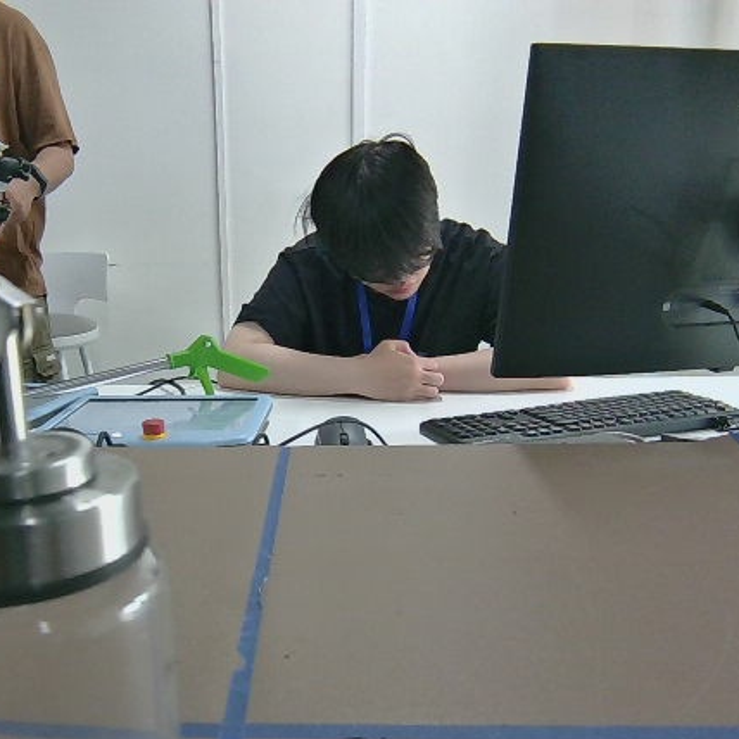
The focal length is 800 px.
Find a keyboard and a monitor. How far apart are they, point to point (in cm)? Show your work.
Keyboard: pixel (651, 413), depth ≈ 111.1 cm
Monitor: pixel (663, 156), depth ≈ 76.3 cm
Difference in the image plane ≈ 28.8 cm
Depth difference = 111.1 - 76.3 = 34.8 cm
Straight-line distance = √(difference in the image plane² + depth difference²) = √(28.8² + 34.8²) = 45.2 cm
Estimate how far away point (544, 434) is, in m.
1.02
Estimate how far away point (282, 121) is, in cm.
247.1
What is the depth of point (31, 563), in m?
0.15
